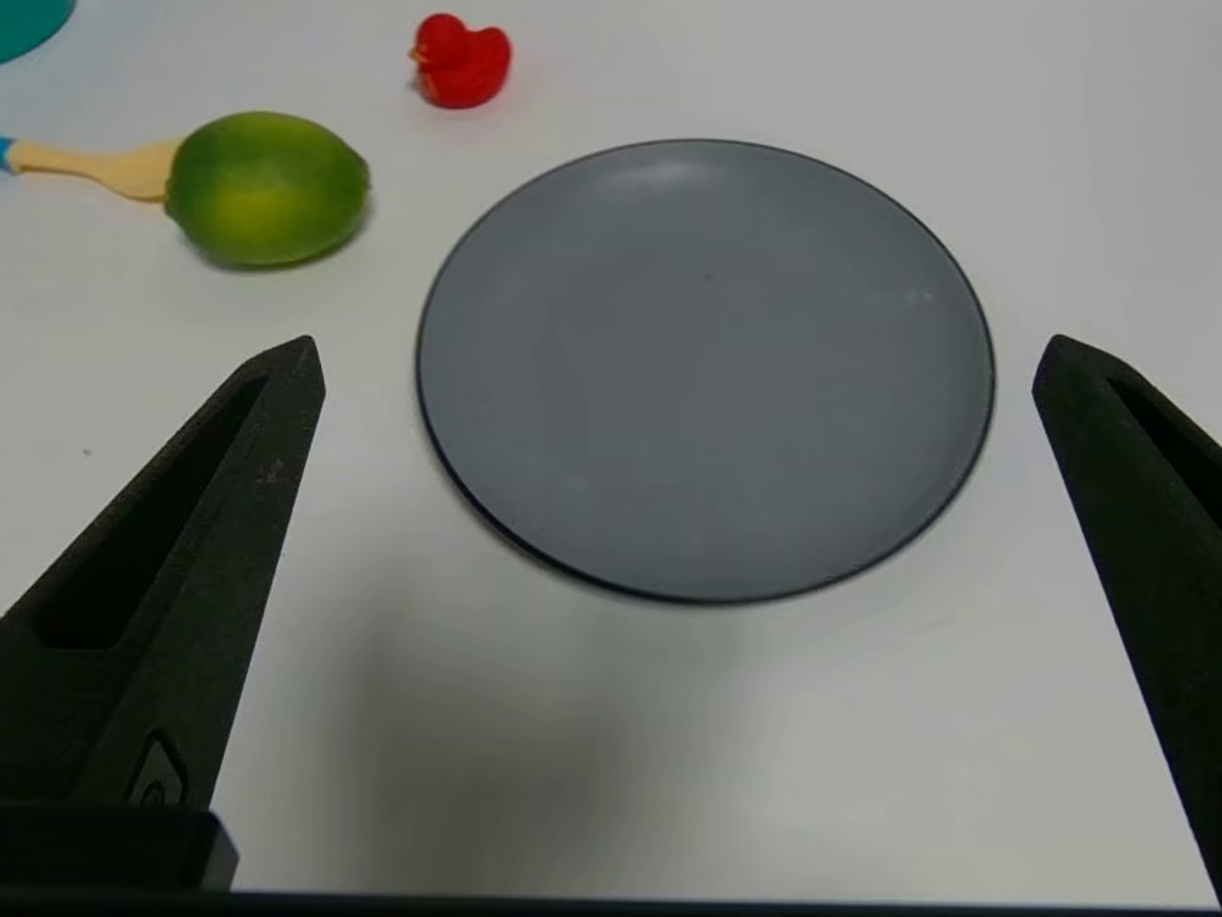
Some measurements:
1. Not the length, the width: how wide is the bare plate at pixel <706, 366>?
It's about 0.220 metres across.
